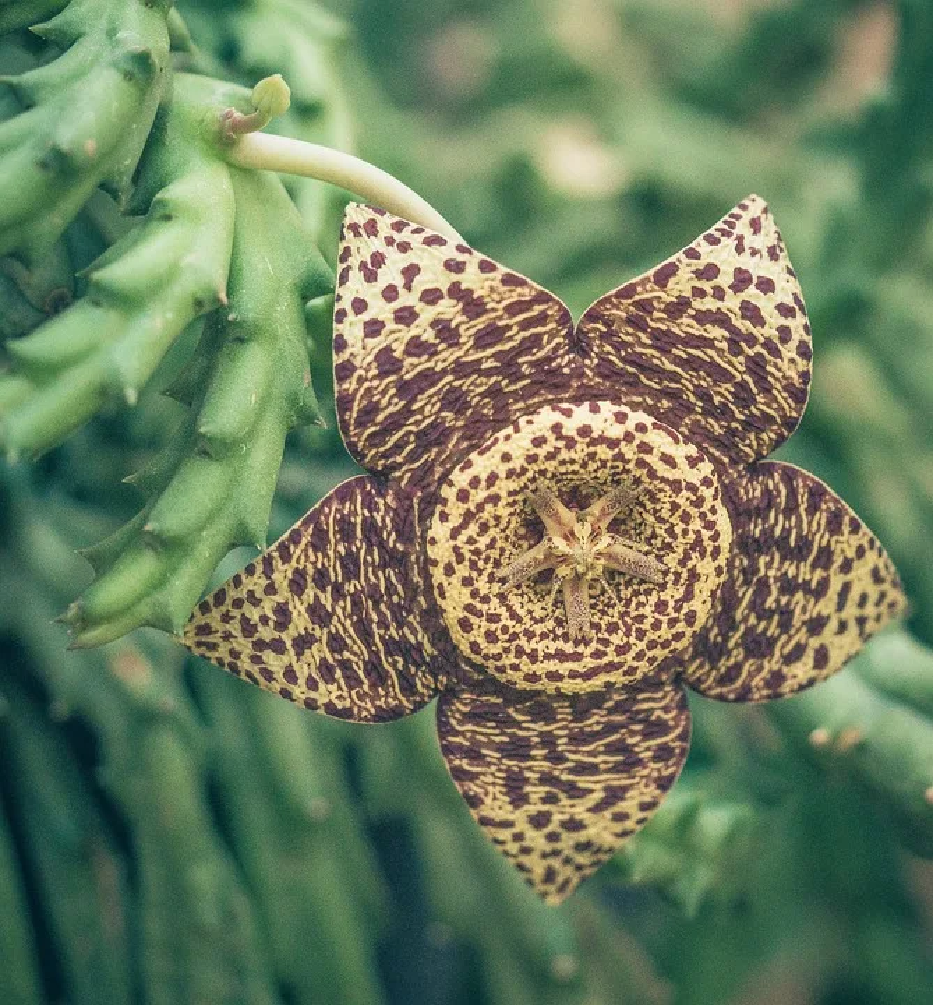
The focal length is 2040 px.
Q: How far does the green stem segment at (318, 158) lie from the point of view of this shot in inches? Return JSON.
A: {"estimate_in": 7.3}
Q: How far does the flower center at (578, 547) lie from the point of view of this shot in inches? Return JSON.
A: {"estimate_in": 7.1}
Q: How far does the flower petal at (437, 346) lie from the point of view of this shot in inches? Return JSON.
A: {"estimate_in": 7.1}
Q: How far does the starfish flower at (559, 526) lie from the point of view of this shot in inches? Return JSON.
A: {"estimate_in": 7.2}
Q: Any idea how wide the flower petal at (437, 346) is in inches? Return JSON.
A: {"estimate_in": 0.9}
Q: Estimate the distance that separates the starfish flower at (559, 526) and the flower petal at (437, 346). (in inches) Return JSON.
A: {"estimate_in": 0.8}
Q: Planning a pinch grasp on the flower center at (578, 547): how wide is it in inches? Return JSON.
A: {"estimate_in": 1.1}
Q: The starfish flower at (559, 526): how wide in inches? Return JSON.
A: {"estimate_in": 2.2}
